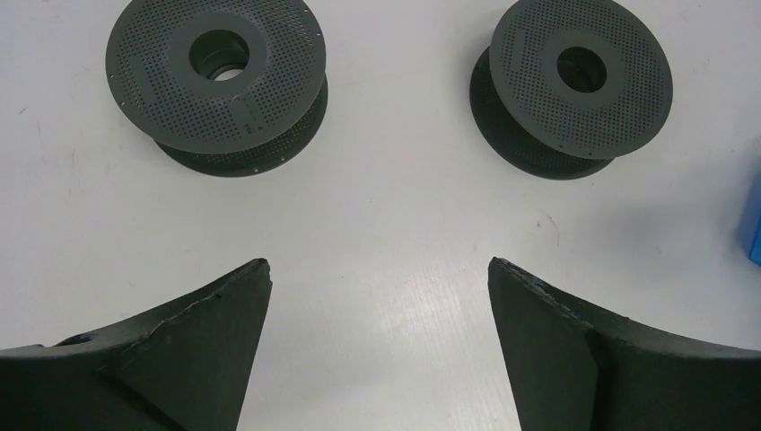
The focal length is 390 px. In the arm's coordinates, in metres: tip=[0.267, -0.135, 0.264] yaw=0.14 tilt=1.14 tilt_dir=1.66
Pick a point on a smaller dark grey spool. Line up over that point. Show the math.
Smaller dark grey spool: pixel (593, 117)
Spot straight below the gripper: (358, 303)
Gap right in the image ≈ 0.228 m
Gap up in the image ≈ 0.181 m
Image right, in the arm's axes = (cos(yaw), sin(yaw)) = (cos(0.14), sin(0.14)) = (0.990, 0.140)
Image up, in the arm's axes = (-sin(yaw), cos(yaw)) = (-0.140, 0.990)
Move = gap right · image right + gap up · image up = 0.228 · (0.990, 0.140) + 0.181 · (-0.140, 0.990) = (0.200, 0.211) m
New position = tip + move = (0.267, -0.135) + (0.200, 0.211) = (0.467, 0.076) m
Distance to move = √(0.200² + 0.211²) = 0.291 m
Lined up before moving (within 0.02 m)? 0.291 ≥ 0.02, so no
